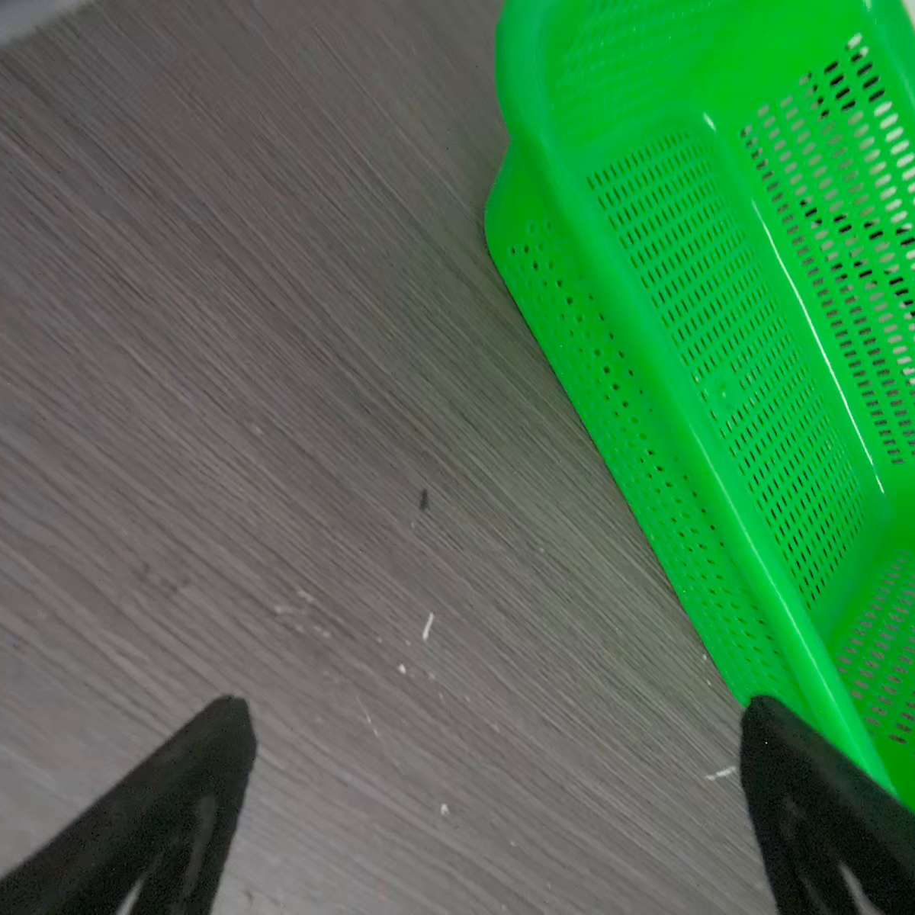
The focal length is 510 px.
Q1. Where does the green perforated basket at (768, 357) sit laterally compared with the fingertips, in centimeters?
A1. Right by 18.7 cm.

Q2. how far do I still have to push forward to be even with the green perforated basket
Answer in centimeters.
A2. 25.9 cm.

